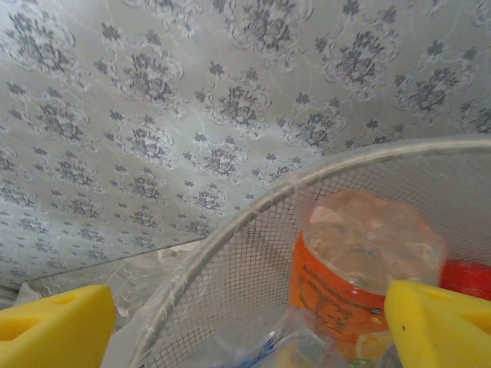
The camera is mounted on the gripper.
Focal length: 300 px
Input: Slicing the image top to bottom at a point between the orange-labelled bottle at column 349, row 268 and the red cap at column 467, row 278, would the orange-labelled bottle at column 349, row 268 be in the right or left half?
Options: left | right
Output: left
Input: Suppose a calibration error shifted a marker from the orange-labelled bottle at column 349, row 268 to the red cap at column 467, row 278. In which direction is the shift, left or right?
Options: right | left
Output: right
